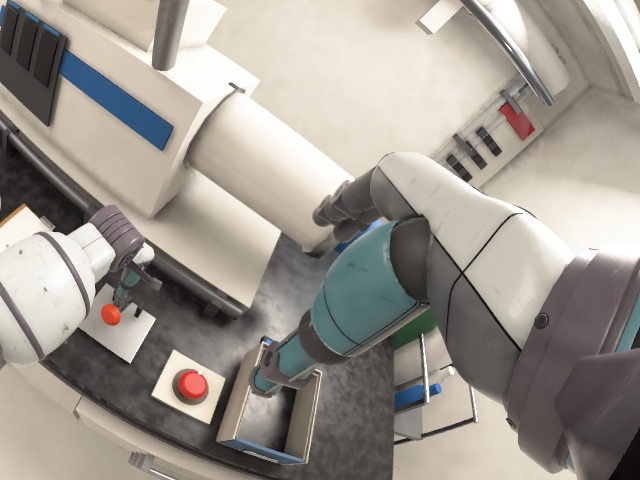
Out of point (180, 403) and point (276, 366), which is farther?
point (180, 403)

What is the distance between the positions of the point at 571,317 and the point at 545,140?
11.366 feet

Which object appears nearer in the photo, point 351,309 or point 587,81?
point 351,309

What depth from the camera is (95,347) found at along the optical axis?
0.574 meters

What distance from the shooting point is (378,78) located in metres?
2.539

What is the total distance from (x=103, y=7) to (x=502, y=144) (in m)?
3.312

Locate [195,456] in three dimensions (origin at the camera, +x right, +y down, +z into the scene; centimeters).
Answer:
(-35.9, 62.4, 64.8)

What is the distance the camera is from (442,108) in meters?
2.603

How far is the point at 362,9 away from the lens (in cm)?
215.1

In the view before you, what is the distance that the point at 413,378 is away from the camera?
150.7 centimetres

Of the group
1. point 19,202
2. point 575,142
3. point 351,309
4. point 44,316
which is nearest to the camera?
point 351,309

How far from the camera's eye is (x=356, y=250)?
10.6 centimetres

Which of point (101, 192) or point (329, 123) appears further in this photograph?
point (329, 123)

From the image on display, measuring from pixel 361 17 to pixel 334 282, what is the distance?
2.967 metres

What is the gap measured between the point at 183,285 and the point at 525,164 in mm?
3193

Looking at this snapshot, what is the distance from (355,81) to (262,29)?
3.496ft

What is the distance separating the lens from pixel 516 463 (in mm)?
1108

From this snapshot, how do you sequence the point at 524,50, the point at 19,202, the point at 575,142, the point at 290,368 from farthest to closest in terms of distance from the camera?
the point at 575,142 > the point at 524,50 > the point at 19,202 > the point at 290,368

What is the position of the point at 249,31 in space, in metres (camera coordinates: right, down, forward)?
(-0.695, -2.056, 2.383)

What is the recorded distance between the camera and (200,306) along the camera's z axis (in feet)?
2.860

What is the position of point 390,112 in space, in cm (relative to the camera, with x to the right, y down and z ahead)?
(70.1, -126.8, 272.3)

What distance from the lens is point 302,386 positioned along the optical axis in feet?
0.495

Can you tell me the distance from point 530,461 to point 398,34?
3.413 metres
